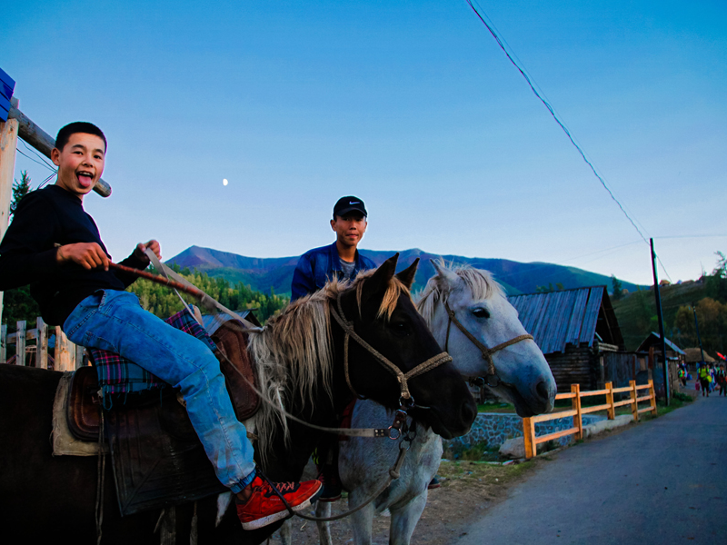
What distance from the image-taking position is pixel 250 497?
1.70 meters

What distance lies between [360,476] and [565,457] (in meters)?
7.69

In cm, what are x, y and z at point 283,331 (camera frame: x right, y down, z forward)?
(-41, 30, 214)

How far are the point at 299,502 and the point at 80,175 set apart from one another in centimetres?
186

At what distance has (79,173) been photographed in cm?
208

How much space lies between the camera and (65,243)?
197cm

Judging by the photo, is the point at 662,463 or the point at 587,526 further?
the point at 662,463

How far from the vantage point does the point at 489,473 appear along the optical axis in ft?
24.5

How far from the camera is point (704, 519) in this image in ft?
15.2

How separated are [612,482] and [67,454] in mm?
7233

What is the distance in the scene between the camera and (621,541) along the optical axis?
164 inches

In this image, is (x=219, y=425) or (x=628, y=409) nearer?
(x=219, y=425)

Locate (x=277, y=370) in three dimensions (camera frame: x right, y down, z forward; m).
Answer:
(-0.41, 0.47, 2.03)

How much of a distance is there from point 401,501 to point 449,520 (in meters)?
2.79

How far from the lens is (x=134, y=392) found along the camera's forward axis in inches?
69.5

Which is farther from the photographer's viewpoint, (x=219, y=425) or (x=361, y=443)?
(x=361, y=443)

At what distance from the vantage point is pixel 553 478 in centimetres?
702

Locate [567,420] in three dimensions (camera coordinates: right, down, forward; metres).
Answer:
(6.51, 4.72, 13.76)

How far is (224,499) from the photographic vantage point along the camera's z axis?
1763 mm

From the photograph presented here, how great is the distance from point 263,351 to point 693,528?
4989 millimetres

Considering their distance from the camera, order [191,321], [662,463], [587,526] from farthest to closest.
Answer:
[662,463] → [587,526] → [191,321]

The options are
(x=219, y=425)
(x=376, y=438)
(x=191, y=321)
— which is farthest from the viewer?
(x=376, y=438)

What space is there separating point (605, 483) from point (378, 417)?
5.50 meters
